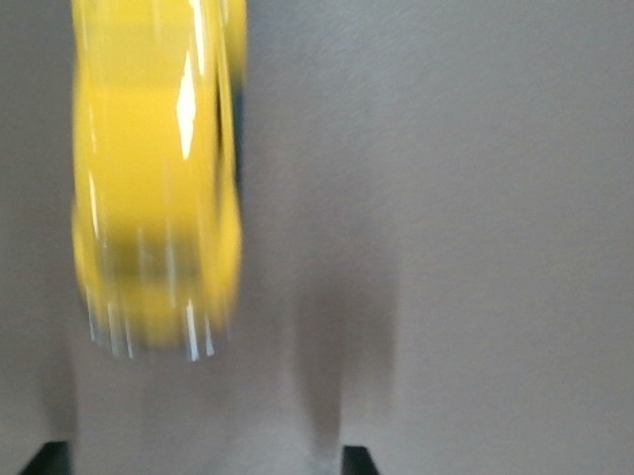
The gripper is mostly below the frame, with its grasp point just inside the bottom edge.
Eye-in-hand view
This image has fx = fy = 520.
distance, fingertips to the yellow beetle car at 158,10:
12.7cm
